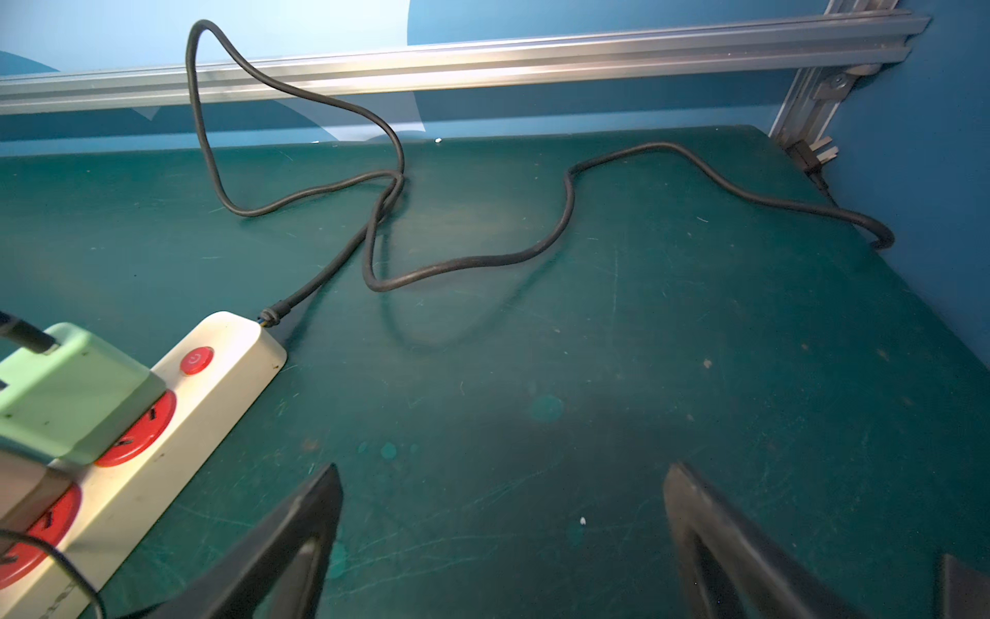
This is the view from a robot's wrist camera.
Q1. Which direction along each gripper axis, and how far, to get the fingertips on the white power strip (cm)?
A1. left: 16.8, down: 5.6, forward: 3.7

